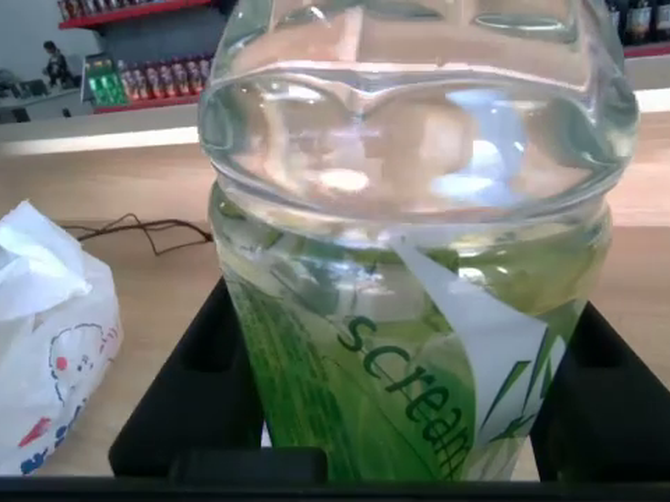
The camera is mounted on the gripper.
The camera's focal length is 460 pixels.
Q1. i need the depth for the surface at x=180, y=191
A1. 65.3 centimeters

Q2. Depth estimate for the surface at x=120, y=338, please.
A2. 44.0 centimeters

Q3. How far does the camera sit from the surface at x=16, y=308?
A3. 44.5 centimeters

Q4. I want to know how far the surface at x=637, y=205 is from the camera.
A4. 42.4 centimeters

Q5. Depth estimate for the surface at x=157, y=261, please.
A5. 57.4 centimeters

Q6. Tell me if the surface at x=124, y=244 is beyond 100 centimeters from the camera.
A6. no

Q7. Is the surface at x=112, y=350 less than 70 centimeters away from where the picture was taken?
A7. yes

